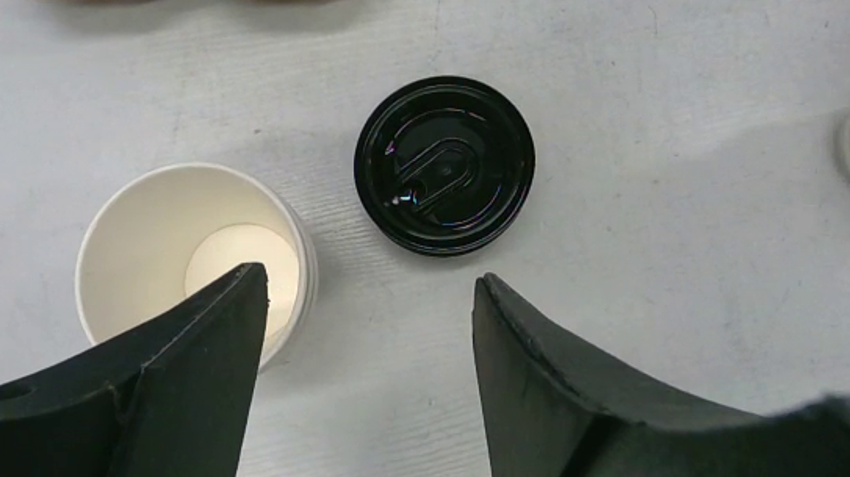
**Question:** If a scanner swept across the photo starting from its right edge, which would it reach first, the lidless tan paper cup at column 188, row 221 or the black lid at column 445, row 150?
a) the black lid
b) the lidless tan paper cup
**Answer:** a

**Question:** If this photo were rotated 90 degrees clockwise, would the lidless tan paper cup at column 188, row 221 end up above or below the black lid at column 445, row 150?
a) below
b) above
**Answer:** b

